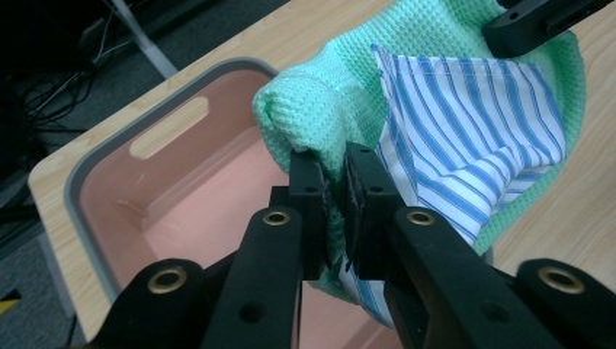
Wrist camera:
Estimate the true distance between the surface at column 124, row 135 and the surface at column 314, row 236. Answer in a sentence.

The segment joining the surface at column 124, row 135 and the surface at column 314, row 236 has a length of 243 mm.

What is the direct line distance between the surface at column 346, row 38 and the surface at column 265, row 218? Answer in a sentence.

The 3D distance between the surface at column 346, row 38 and the surface at column 265, row 218 comes to 96 mm.

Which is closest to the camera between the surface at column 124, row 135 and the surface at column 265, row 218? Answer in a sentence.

Of the surface at column 124, row 135 and the surface at column 265, row 218, the one in front from the camera's view is the surface at column 265, row 218.

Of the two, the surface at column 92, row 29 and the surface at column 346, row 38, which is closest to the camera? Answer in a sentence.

In this photo, of the surface at column 92, row 29 and the surface at column 346, row 38, the one closer to the camera is the surface at column 346, row 38.

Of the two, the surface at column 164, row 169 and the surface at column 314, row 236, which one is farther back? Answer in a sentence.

Of the surface at column 164, row 169 and the surface at column 314, row 236, the one sitting further away is the surface at column 164, row 169.

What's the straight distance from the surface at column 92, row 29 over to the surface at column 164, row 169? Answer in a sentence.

Measured point to point, the surface at column 92, row 29 and the surface at column 164, row 169 are 1881 mm apart.

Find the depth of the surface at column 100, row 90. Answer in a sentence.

The camera sees the surface at column 100, row 90 at a depth of 1490 mm.

